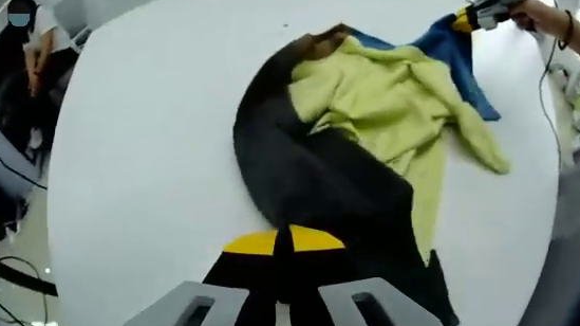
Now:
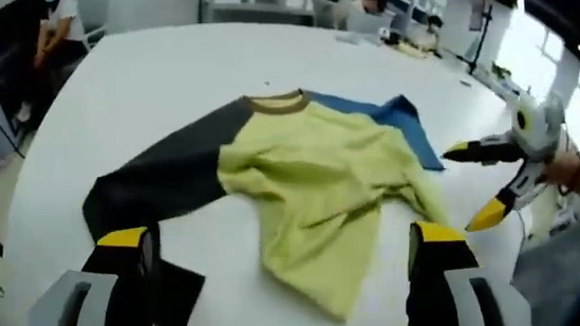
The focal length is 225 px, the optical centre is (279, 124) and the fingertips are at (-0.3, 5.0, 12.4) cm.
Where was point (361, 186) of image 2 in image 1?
[424, 119]
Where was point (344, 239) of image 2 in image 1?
[416, 175]
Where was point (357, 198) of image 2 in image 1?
[423, 131]
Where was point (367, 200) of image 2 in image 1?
[432, 132]
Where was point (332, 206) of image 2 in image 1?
[400, 144]
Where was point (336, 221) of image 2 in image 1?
[405, 159]
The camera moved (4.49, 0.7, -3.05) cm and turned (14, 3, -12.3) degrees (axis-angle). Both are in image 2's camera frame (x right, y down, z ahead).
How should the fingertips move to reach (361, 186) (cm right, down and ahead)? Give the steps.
In image 1: (424, 119)
Lens distortion: too large to triangulate
Estimated depth ≈ 24.0 cm
Right of the camera ≈ 9.5 cm
Down from the camera ≈ 7.1 cm
From the fingertips = (right, down, depth) − fingertips = (9.5, 7.1, 24.0) − (-0.3, 5.0, 12.4) = (9.8, 2.1, 11.6) cm
Would closing now pinch that exact spot? no
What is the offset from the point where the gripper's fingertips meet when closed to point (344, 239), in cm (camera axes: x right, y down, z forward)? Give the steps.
In image 1: (416, 175)
Lens distortion: too large to triangulate
Estimated depth ≈ 20.6 cm
Right of the camera ≈ 6.9 cm
Down from the camera ≈ 12.0 cm
From the fingertips = (right, down, depth) − fingertips = (6.9, 12.0, 20.6) − (-0.3, 5.0, 12.4) = (7.2, 7.0, 8.2) cm
Would closing now pinch that exact spot? no
